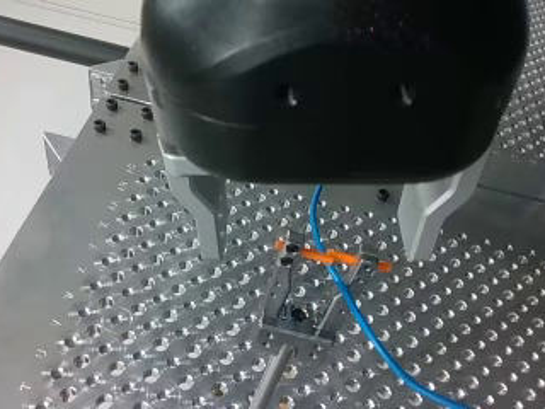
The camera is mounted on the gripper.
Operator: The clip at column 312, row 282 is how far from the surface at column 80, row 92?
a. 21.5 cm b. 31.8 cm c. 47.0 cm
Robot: b
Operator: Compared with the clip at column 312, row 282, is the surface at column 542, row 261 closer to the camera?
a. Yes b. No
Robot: b
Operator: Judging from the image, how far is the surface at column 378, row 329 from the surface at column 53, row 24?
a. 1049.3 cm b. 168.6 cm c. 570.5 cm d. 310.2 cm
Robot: b
